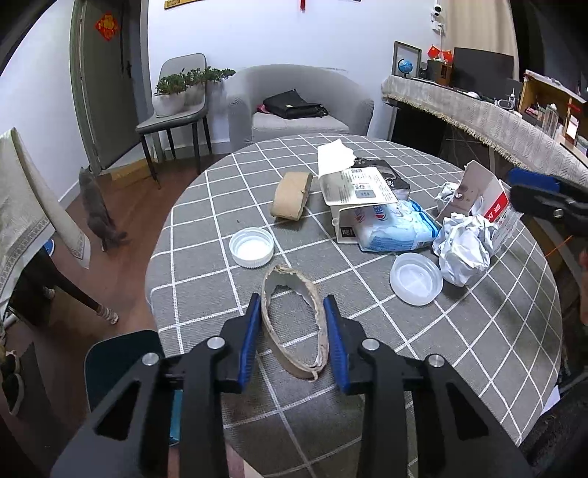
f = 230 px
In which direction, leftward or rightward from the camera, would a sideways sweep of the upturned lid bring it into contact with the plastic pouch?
rightward

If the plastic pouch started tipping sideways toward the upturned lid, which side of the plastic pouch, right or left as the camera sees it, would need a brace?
left

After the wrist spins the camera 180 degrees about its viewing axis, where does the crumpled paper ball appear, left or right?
left

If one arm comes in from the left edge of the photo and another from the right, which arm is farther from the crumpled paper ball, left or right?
left

